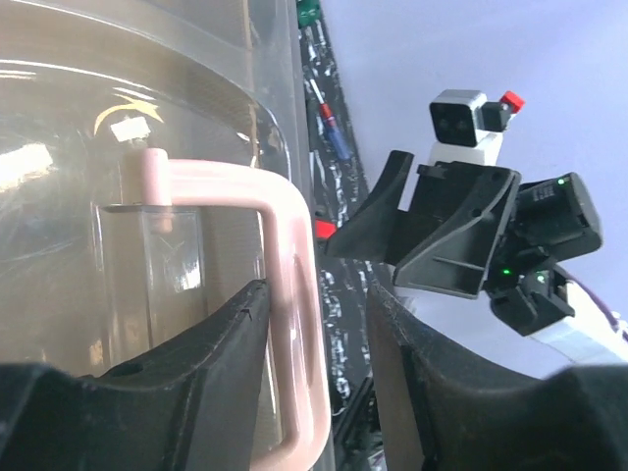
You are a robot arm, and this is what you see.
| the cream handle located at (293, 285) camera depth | 0.16 metres |
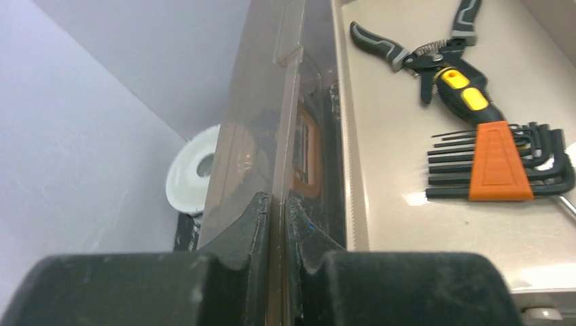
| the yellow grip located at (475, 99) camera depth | 0.22 metres |
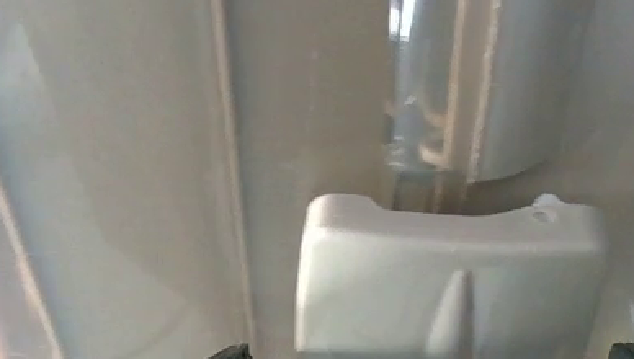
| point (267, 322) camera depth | 0.15 metres |
